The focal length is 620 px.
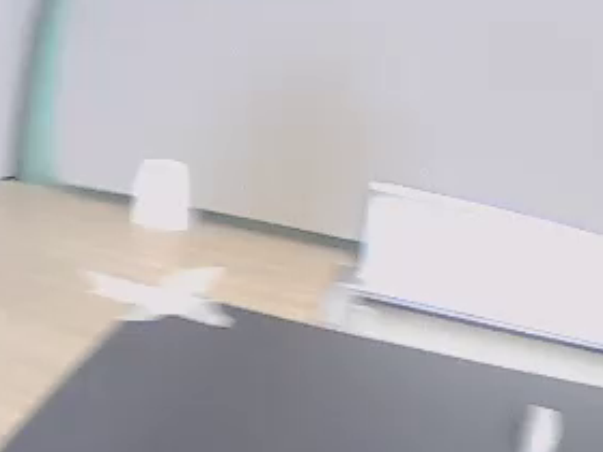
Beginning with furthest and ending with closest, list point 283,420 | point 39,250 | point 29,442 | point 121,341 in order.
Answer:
point 39,250, point 121,341, point 283,420, point 29,442

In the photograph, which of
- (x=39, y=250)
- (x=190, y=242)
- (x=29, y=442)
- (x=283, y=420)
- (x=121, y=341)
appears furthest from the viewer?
(x=190, y=242)

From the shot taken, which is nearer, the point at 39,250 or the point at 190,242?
the point at 39,250

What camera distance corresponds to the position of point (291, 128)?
0.50 m

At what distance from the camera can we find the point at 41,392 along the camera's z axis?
29.0cm

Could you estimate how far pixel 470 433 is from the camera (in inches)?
12.24

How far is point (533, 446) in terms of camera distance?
0.29 meters

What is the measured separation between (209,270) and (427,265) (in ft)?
0.57

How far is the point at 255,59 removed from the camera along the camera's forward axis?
19.44 inches

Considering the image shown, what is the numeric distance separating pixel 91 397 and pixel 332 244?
0.990ft

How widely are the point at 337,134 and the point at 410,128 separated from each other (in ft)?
0.20

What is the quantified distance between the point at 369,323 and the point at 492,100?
0.689 ft

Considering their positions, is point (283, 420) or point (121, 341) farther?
point (121, 341)

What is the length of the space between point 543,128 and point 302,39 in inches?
8.13

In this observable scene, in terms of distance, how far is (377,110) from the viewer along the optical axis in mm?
481

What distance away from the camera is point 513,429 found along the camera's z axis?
1.042 feet

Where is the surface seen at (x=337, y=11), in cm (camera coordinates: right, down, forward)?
(2.5, -17.6, 46.5)

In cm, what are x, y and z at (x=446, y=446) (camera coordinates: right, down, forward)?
(7.5, 11.5, 29.9)

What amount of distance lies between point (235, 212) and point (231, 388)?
23.6cm

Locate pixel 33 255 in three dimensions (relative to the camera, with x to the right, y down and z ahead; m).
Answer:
(-0.224, 0.018, 0.452)

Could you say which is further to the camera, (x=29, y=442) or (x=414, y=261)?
(x=414, y=261)

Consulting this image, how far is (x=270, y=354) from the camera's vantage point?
1.202 feet

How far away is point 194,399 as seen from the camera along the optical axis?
313 millimetres
